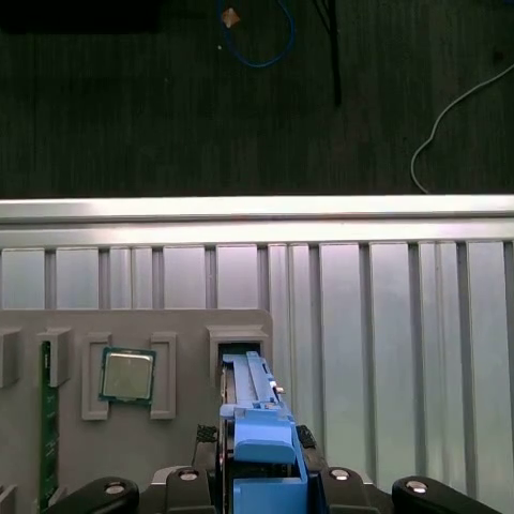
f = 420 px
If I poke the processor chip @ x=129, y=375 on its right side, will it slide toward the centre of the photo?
no
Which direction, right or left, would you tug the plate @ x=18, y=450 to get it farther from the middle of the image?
left
